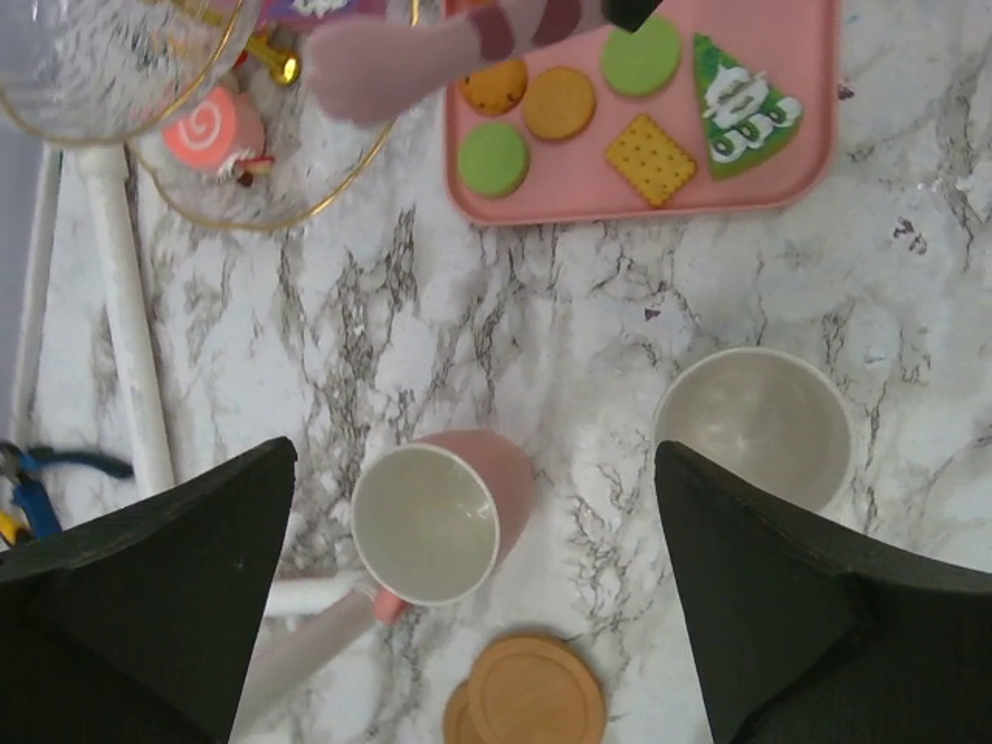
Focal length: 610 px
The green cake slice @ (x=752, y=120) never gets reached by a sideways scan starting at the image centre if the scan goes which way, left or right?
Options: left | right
left
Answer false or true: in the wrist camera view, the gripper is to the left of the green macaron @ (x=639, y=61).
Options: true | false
true
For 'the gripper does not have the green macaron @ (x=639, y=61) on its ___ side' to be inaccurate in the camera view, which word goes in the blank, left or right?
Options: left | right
right
